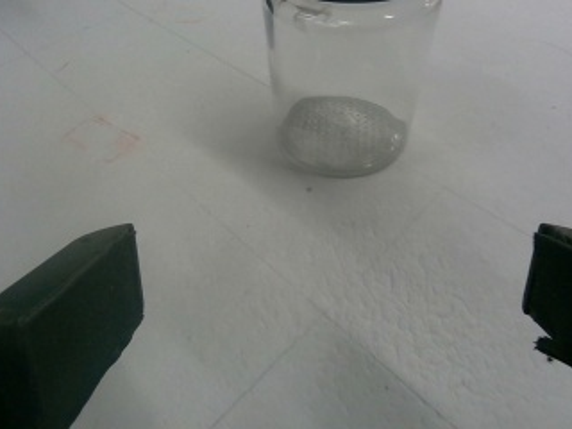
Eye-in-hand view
Input: How far is the spot at pixel (370, 256) from me, looking through this camera? In millimeters, please. Return JSON.
Output: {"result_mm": 175}
Input: Let me know the depth of the spot at pixel (172, 92). In millimeters, please. Return JSON.
Output: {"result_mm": 261}
Input: How far back from the lens is the spot at pixel (247, 117)? In millimeters, please. Return JSON.
Output: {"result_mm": 241}
Input: Quick one: depth of the spot at pixel (277, 342)? In millimeters, please. Return JSON.
Output: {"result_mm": 155}
Input: What's the as-the-crow-flies distance from the spot at pixel (277, 342) to the spot at pixel (428, 213)? In millimeters, please. Return JSON.
Output: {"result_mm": 94}
